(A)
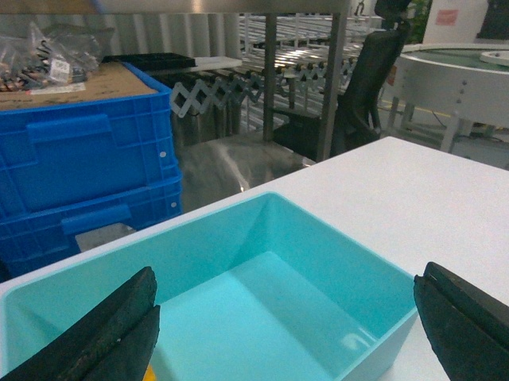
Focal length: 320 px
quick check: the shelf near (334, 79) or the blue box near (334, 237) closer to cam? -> blue box
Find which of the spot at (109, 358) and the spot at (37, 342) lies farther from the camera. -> spot at (37, 342)
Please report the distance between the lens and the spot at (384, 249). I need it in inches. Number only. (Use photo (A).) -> 19.6
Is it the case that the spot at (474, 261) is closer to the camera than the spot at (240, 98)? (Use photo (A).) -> yes
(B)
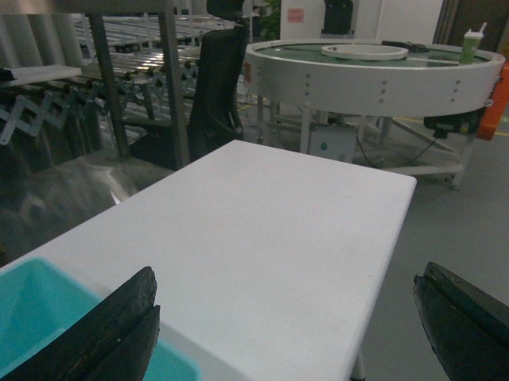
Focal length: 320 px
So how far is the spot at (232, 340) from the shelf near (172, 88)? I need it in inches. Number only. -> 37.8
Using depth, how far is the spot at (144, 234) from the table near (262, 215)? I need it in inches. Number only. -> 8.2
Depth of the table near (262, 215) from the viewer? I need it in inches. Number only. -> 23.3
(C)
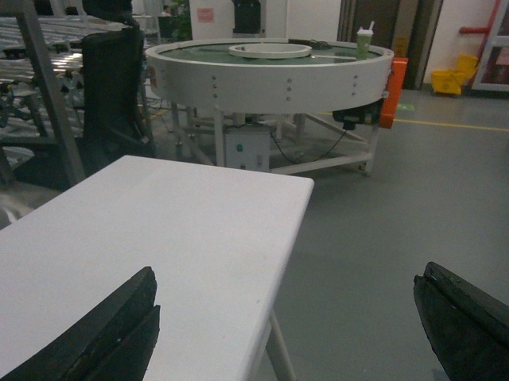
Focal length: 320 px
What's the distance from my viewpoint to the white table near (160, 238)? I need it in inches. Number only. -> 21.1
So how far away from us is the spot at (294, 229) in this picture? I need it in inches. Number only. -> 22.0
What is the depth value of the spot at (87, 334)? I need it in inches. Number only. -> 2.8
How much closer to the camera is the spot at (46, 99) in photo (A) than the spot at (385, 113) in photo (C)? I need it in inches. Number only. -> 58.4
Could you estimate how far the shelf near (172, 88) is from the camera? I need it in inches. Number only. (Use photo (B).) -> 43.6
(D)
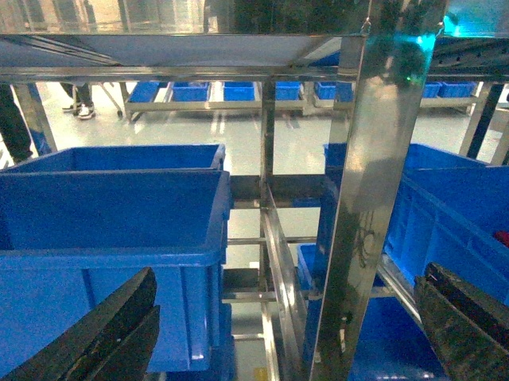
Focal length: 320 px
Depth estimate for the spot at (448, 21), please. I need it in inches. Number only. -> 6.2
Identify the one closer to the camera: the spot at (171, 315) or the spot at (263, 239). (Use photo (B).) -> spot at (171, 315)
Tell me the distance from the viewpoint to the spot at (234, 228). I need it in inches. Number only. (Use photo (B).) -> 21.9
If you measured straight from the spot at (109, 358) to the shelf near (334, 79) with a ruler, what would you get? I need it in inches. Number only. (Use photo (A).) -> 47.8
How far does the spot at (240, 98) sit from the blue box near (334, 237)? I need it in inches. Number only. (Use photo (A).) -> 56.7
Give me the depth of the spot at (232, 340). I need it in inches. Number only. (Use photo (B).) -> 14.4
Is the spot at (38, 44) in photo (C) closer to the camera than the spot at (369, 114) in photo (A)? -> yes
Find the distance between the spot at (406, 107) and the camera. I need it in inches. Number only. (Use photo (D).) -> 6.7
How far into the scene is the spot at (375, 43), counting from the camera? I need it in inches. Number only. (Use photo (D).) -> 5.9
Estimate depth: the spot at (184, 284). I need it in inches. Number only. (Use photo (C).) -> 17.5
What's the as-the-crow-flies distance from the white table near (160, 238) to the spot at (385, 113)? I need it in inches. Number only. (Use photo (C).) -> 73.4
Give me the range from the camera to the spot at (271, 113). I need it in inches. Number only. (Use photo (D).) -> 36.5
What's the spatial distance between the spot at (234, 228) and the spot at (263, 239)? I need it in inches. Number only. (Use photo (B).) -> 2.2
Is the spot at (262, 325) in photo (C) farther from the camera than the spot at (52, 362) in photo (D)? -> yes
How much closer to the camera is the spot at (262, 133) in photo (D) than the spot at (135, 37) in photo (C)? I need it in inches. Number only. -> 12.7
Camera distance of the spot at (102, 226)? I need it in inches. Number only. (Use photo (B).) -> 21.8
